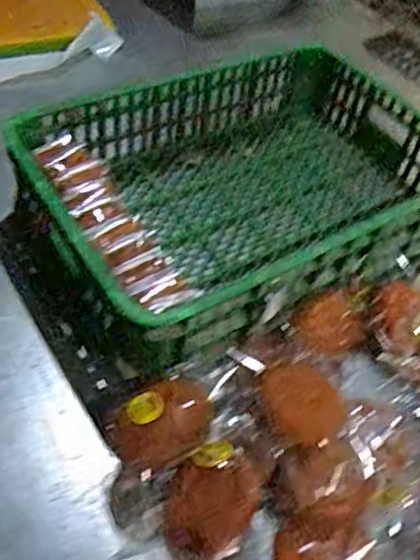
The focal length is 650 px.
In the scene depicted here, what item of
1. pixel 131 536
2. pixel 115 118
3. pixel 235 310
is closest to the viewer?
pixel 131 536

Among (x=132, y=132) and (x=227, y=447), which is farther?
(x=132, y=132)

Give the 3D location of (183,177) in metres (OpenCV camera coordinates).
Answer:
(-0.042, -0.168, 1.054)

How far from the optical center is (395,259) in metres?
0.950

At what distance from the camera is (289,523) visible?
0.694 meters

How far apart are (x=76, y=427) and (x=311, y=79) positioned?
2.450ft

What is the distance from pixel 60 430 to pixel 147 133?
48.9cm

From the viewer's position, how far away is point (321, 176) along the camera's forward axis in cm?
110.6

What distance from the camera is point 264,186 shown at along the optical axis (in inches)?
42.46

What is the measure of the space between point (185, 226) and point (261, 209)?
129 millimetres

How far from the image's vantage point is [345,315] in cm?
85.0

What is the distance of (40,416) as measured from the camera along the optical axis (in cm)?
78.2

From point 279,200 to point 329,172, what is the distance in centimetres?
12.1

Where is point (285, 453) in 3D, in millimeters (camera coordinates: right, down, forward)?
(80, 177, 712)

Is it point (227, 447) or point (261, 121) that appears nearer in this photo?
point (227, 447)

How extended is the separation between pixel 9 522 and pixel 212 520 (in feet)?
0.680

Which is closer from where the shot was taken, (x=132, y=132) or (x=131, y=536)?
(x=131, y=536)

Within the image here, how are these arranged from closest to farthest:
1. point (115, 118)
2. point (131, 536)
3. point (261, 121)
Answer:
point (131, 536)
point (115, 118)
point (261, 121)

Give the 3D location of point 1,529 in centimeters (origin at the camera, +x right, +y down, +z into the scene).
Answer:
(-20.9, 24.7, 71.1)

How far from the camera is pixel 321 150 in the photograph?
113.8 centimetres

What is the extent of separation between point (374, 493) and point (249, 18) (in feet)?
3.985

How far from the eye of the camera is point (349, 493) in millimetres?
695

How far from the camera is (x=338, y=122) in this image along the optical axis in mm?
1145
